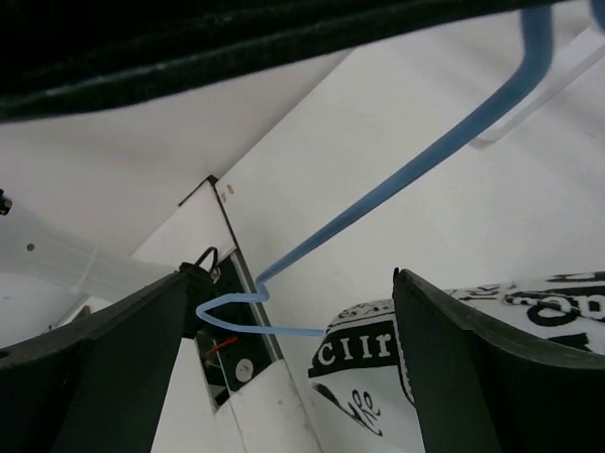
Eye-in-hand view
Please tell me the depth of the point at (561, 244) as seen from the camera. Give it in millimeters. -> 374 millimeters or so.
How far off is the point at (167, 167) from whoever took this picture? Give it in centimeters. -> I'd say 71.9 centimeters.
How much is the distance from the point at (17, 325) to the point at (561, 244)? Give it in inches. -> Around 38.4 inches.
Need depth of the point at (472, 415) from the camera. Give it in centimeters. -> Close to 7.9 centimeters.
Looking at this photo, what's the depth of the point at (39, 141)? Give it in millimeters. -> I'd estimate 607 millimeters.
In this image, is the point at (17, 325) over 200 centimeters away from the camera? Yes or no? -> No
